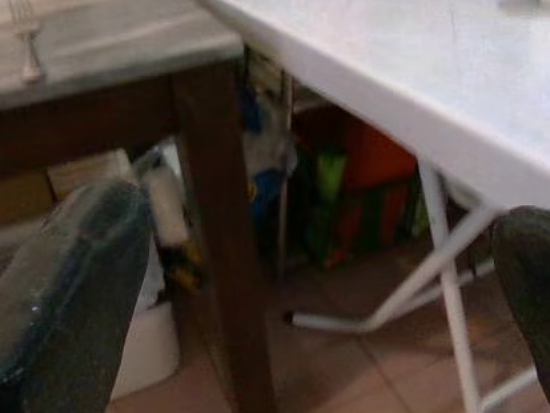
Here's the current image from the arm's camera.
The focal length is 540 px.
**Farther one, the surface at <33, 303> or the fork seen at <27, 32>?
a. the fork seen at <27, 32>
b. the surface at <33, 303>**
a

